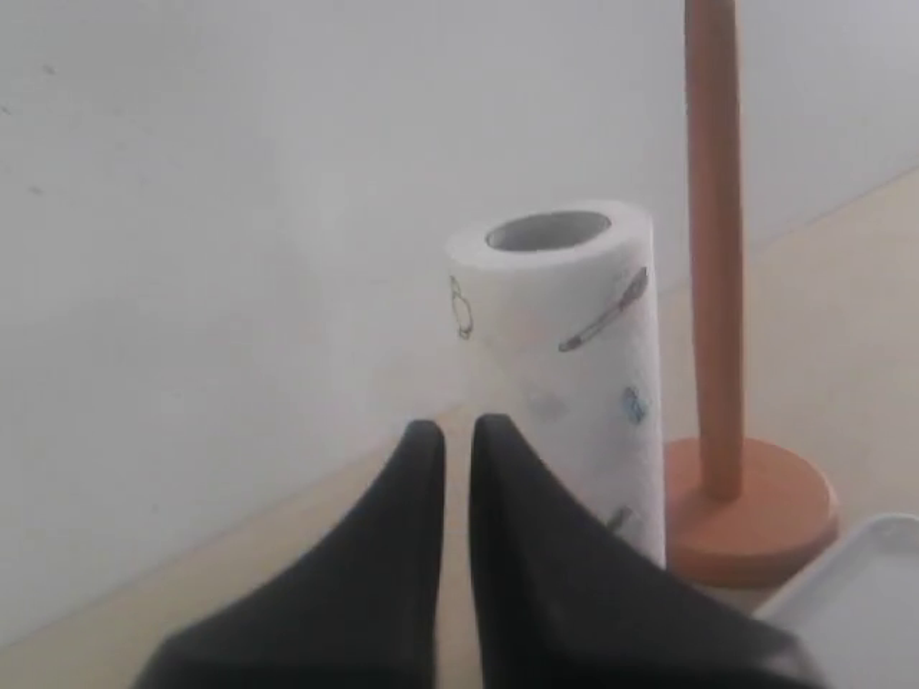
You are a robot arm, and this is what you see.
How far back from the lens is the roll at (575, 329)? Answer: Approx. 23.9 cm
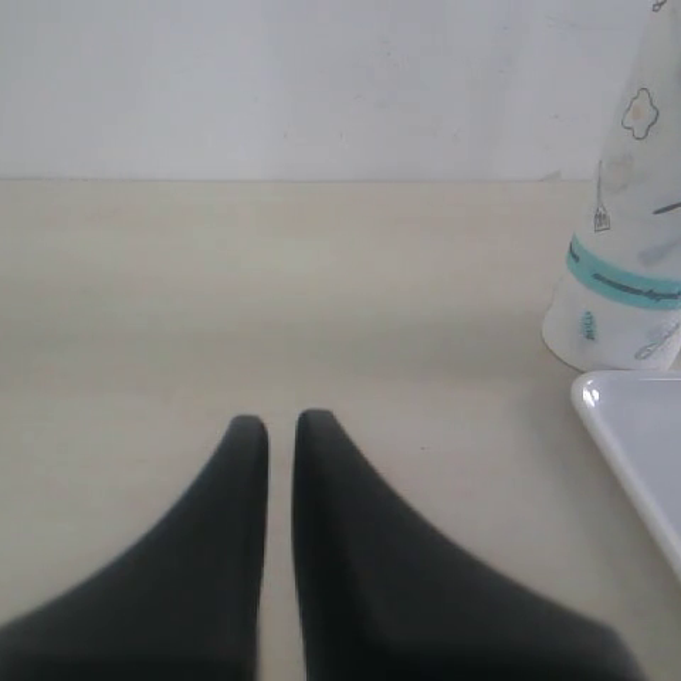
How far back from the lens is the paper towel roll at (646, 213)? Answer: Approx. 37.5 cm
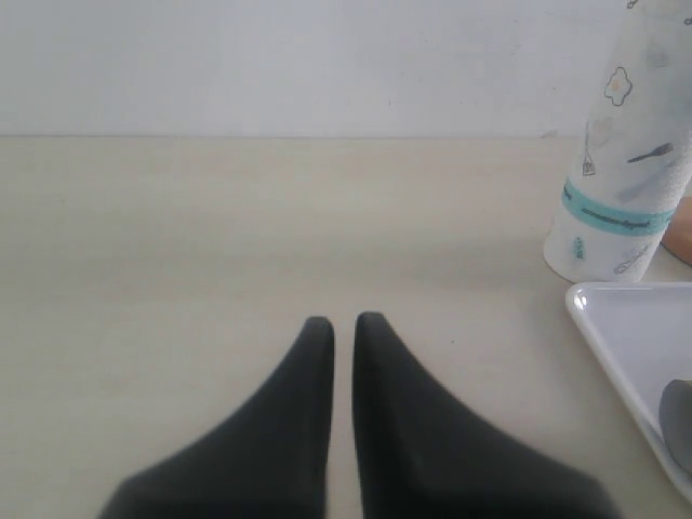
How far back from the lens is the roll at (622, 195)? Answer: Approx. 38.5 cm
